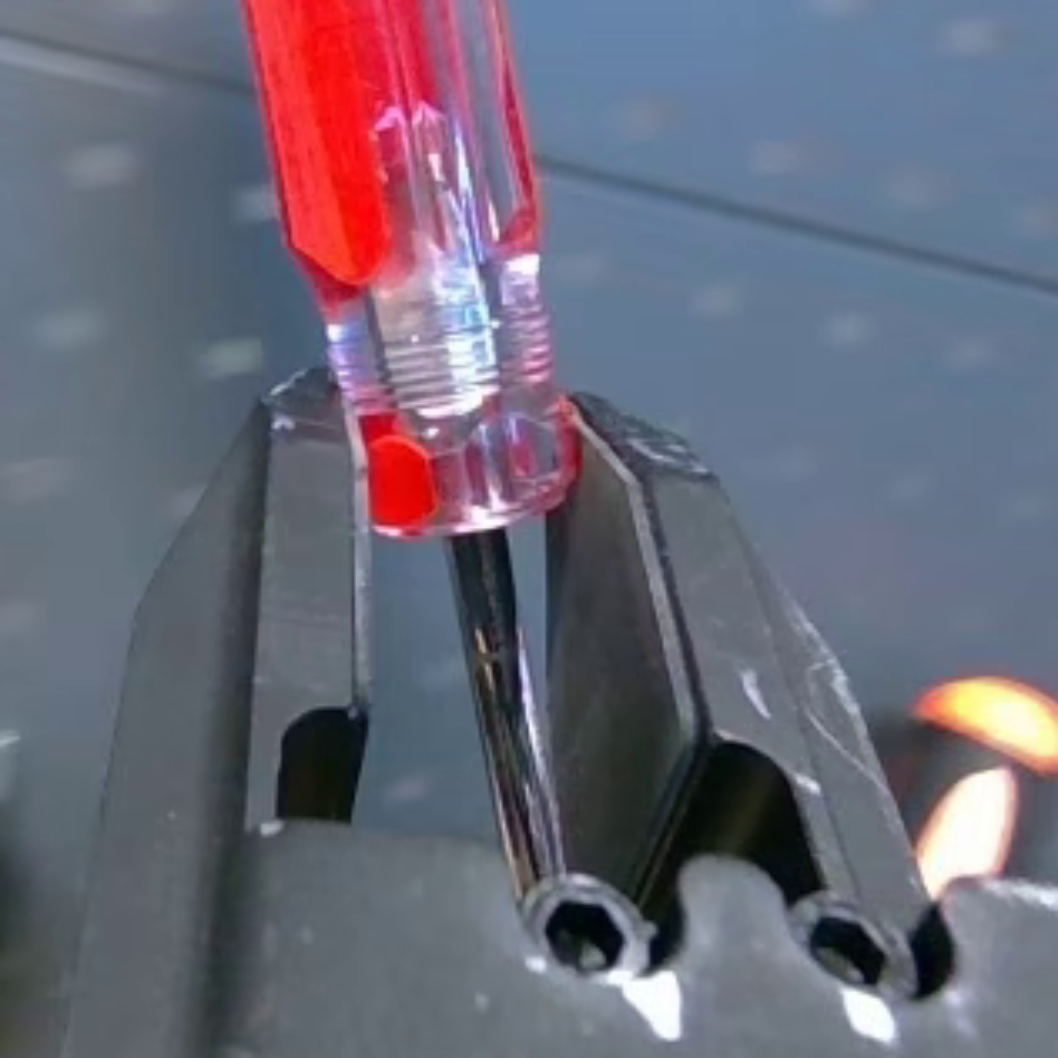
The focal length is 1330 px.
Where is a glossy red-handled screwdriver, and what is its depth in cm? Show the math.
Position in the image: (390, 58)
Edge pixels: (252, 56), (505, 8)
Apparent span = sqrt((505 - 252)^2 + (56 - 8)^2) = 258 px
True span ≈ 2.2 cm
Depth = focal length * true span / apparent span = 1330 * 2.2 / 258 = 11.3 cm
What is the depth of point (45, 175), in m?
0.188
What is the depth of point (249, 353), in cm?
20.2
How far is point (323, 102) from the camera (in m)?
0.109
